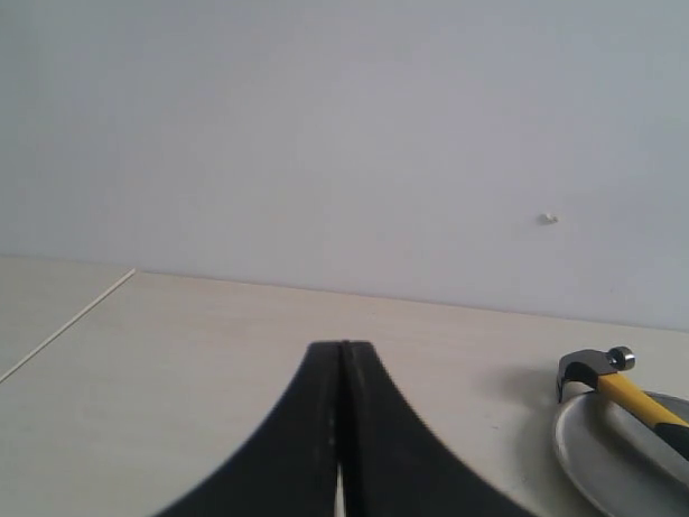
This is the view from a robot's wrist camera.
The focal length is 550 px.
Of point x=416, y=463 and point x=370, y=24, is the latter farther from the camera?
[A] No [B] Yes
B

Of point x=182, y=162 and point x=606, y=502, is the latter farther from the camera?
[A] Yes [B] No
B

Of point x=504, y=117 and point x=8, y=259, is the latter farther from the camera?
[A] No [B] Yes
B

Any idea how far point x=416, y=463 is from point x=28, y=450?
[A] 44.5 cm [B] 27.1 cm
A

What depth would a depth sensor at the camera report for point x=28, y=450?
[A] 87.4 cm [B] 179.8 cm [C] 20.6 cm [D] 42.5 cm
D

